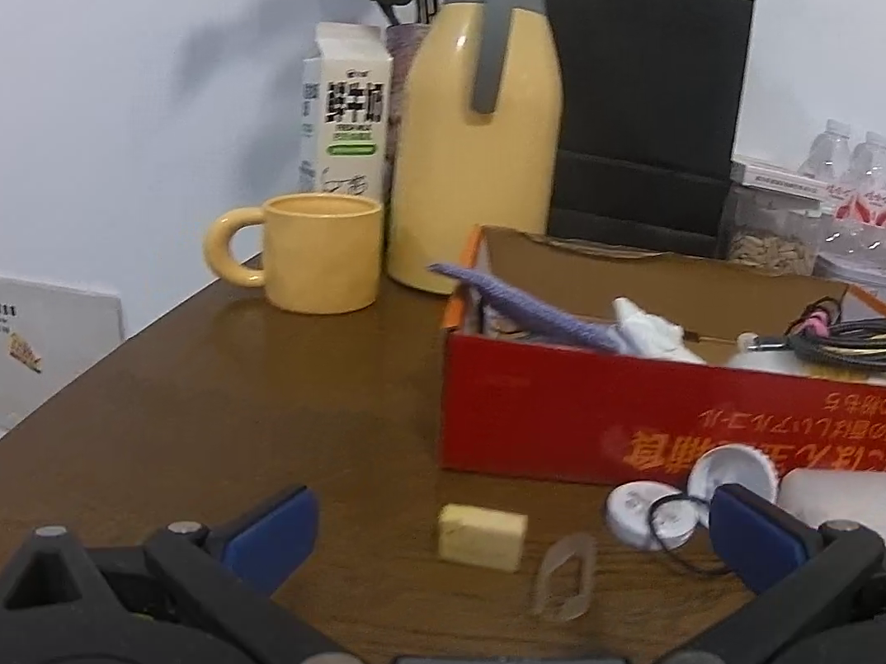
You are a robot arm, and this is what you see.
If a point cloud filter discards everything nearer than a cutoff distance, which of the white bottle cap at pixel <630, 502> or the yellow mug could survive while the other is cut?
Answer:
The yellow mug.
If you faced the camera, which of your ears, right or left, would be farther from the white bottle cap at pixel <630, 502>?
Answer:
Right.
If a gripper carried one of them right in front of its camera, which would leave more of the scene visible, the yellow mug or the yellow block at pixel <474, 536>?
Answer:
The yellow block.
Judging sizes from this photo as if everything were the same distance away, would you overestimate or underestimate the size of the yellow block at pixel <474, 536> relative to the yellow mug?
Answer:
Overestimate.
In top-left-origin pixel coordinates, is the y of the yellow mug minus the y of the yellow block at pixel <474, 536> positive or negative?
Answer:
Negative.
Looking at this photo, which side of the yellow block at pixel <474, 536> holds the yellow mug, left or right?
Answer:
Left.
